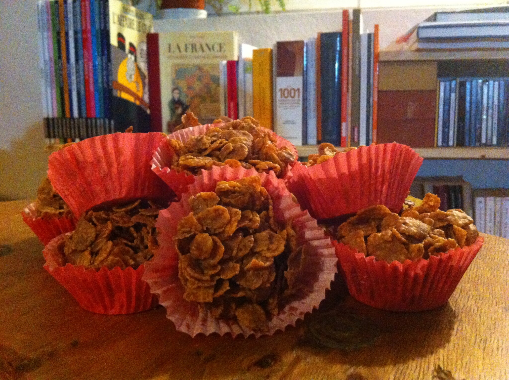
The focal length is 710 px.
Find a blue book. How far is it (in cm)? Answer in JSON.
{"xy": [331, 87], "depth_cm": 148.4}
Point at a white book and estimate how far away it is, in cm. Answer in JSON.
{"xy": [363, 90], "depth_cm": 146.6}
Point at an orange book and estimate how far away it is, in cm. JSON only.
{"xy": [375, 80], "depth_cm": 145.8}
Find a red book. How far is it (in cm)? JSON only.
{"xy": [344, 77], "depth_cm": 147.3}
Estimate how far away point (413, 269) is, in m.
0.850
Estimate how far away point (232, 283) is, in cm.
81.9
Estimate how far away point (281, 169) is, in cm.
91.3
